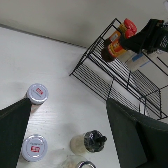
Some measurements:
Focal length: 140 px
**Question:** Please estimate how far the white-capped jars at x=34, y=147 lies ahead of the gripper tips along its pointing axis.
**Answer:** 8 millimeters.

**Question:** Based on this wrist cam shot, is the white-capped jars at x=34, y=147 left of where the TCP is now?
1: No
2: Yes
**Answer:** 2

